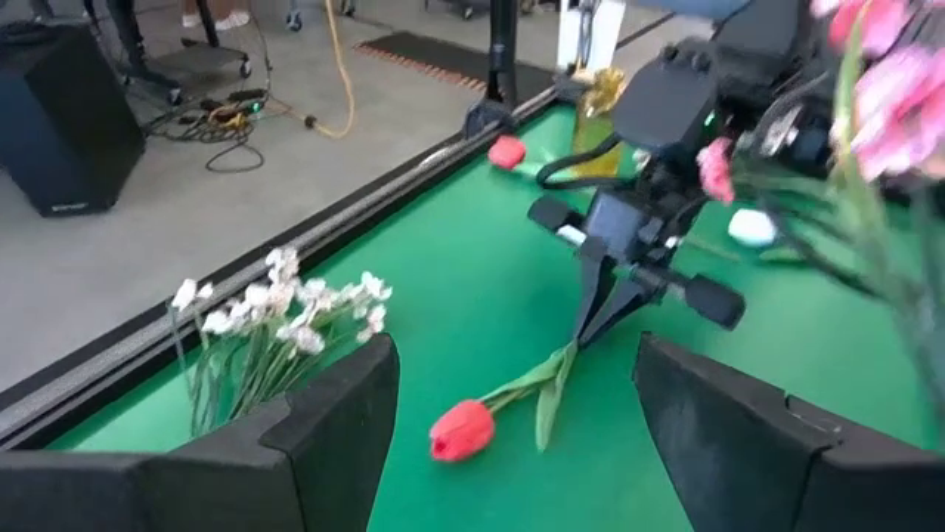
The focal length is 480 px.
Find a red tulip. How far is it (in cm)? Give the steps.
Location: (461, 429)
Endpoints: (432, 456), (489, 410)
Size in the image = sqrt((489 - 432)^2 + (456 - 410)^2) = 73 px
Physical size: about 5.1 cm
Depth = focal length * physical size / size in the image = 480 * 5.1 / 73 = 33.5 cm
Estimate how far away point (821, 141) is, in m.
0.604
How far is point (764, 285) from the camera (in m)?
0.474
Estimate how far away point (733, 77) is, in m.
0.342
